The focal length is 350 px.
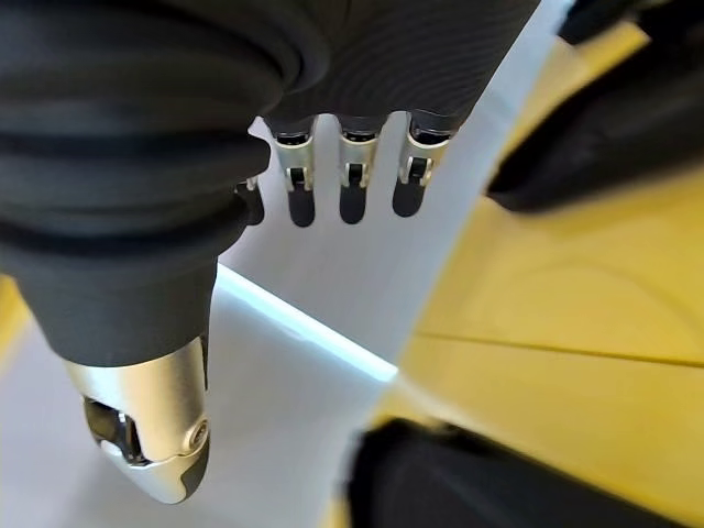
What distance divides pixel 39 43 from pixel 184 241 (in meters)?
0.032

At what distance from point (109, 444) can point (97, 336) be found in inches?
1.57

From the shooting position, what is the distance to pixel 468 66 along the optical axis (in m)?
0.077

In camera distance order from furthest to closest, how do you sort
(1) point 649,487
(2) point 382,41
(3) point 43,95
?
(1) point 649,487
(2) point 382,41
(3) point 43,95

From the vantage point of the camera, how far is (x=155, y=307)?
7.4cm

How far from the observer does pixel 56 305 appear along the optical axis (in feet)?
0.218

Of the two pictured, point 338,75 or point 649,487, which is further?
point 649,487

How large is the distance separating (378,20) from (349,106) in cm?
2.2

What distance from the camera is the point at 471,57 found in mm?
75

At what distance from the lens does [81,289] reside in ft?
0.200

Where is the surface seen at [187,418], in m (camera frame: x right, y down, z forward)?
(-0.045, 0.042, 0.106)

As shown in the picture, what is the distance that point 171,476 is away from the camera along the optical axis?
0.364 feet

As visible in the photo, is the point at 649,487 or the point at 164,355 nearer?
the point at 164,355

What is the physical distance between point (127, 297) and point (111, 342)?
1.3cm

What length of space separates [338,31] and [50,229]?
0.058 metres

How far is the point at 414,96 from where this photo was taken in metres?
0.084

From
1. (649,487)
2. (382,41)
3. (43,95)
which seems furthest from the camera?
(649,487)

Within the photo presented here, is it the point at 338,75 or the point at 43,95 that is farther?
the point at 338,75

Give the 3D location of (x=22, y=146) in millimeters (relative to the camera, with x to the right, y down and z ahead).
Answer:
(-41, -18, 46)

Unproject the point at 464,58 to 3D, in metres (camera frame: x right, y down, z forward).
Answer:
(0.028, -0.048, 0.075)

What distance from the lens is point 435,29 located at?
0.067m

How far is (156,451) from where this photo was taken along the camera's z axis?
4.14 inches
